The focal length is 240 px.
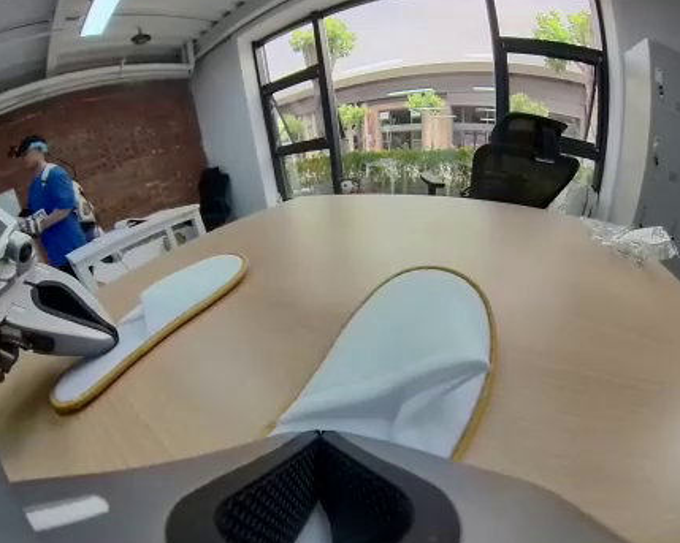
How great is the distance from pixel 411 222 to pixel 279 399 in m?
0.376

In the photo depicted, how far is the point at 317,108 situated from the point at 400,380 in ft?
9.624

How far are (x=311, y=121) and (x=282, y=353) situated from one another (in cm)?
292.5

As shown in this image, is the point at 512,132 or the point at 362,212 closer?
the point at 362,212

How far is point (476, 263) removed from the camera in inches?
10.05

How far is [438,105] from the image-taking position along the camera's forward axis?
6.160 ft

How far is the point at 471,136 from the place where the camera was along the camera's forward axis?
1867 mm

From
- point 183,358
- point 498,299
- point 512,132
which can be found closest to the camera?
point 183,358

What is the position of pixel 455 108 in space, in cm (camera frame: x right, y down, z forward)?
(99.6, -143.8, 182.1)

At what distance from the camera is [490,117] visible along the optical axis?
5.602 feet

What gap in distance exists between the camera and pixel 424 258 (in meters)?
0.276

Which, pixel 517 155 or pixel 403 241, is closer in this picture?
pixel 403 241

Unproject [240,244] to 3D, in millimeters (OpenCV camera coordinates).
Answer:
(-175, -51, 404)

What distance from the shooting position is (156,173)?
8.117 ft

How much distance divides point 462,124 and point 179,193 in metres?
3.312

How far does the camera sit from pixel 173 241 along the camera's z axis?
5.237 ft

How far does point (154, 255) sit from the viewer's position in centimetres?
268.0

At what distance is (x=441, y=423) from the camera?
103 mm

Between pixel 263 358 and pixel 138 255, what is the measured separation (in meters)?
3.445

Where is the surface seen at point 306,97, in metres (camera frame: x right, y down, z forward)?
(-0.334, -1.931, 2.379)

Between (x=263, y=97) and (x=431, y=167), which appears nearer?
(x=431, y=167)

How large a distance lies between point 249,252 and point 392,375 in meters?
0.302

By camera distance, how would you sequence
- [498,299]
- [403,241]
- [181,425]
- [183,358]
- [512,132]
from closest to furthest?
[181,425] → [183,358] → [498,299] → [403,241] → [512,132]
